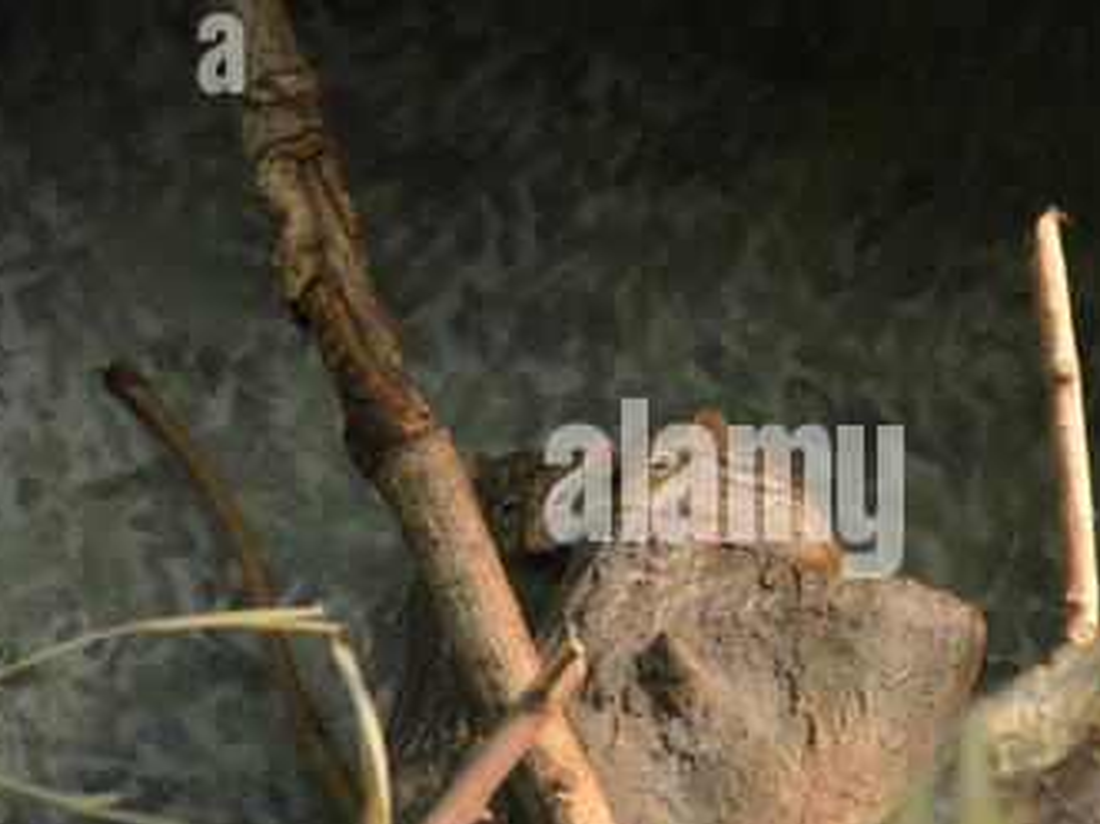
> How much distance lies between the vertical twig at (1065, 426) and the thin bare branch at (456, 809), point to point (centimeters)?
Roughly 22.9 cm in a straight line.
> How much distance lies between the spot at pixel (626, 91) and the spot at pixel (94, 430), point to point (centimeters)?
Roughly 29.2 cm in a straight line.
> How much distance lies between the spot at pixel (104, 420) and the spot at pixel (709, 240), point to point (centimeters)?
Roughly 29.4 cm in a straight line.
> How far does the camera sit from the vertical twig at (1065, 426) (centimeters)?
I'd say 114.7 cm.
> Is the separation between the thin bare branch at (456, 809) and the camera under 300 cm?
yes
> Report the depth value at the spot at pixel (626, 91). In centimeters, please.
Looks like 169.0 cm.
